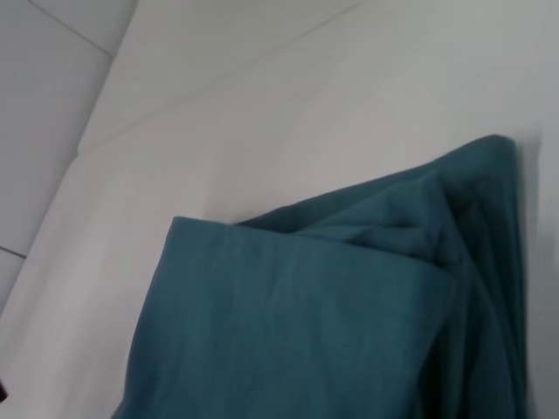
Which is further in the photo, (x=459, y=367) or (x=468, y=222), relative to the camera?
(x=468, y=222)

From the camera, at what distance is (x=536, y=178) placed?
24.4cm

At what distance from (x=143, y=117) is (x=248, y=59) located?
221mm

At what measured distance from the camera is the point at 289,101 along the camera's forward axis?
438mm

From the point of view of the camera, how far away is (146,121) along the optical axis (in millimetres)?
683

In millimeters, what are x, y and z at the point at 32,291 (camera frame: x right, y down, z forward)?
(-340, 108, 724)

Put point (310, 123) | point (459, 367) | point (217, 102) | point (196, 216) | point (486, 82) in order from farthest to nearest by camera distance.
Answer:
point (217, 102), point (196, 216), point (310, 123), point (486, 82), point (459, 367)

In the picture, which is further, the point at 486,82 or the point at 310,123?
the point at 310,123

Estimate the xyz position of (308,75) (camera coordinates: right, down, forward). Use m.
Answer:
(0.020, -0.112, 0.434)

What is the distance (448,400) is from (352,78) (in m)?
0.249

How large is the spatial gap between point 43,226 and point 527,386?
77.7 cm

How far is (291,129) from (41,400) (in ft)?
1.258

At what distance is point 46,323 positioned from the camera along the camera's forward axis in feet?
2.076

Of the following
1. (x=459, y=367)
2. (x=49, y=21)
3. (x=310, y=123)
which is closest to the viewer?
(x=459, y=367)

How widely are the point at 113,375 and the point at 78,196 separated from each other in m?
0.378

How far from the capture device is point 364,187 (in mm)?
324

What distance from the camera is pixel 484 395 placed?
207 millimetres

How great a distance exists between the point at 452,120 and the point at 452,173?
4.6cm

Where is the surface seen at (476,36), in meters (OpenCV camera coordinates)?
(0.113, -0.103, 0.314)

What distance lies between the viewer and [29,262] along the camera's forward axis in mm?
800

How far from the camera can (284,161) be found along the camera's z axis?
0.404 meters

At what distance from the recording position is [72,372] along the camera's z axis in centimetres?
51.7

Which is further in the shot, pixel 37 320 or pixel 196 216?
pixel 37 320
